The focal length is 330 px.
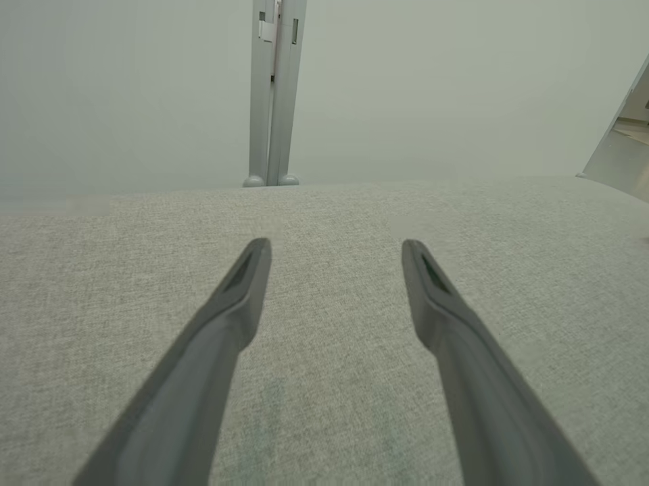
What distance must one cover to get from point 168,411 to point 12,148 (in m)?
0.589

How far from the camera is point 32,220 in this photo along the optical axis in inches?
8.47

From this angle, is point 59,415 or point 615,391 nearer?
point 59,415

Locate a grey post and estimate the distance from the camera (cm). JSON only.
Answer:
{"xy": [272, 95], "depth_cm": 54.4}

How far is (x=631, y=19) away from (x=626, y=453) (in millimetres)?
1039

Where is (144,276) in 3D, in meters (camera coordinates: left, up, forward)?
(0.100, -0.018, 0.183)

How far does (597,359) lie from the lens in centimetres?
18.1

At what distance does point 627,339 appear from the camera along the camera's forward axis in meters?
0.198

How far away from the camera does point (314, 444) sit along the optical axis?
125 mm

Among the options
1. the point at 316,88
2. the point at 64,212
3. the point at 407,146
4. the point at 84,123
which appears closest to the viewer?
the point at 64,212

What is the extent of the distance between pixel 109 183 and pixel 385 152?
51.3 centimetres

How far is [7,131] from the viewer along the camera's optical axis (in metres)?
0.433

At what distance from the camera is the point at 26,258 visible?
0.599 ft

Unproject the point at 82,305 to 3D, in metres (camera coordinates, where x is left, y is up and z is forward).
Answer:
(0.118, -0.031, 0.160)

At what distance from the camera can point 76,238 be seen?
204 millimetres

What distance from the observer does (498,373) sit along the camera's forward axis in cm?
6.3

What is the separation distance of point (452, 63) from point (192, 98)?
48.6cm

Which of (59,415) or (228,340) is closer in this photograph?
(228,340)
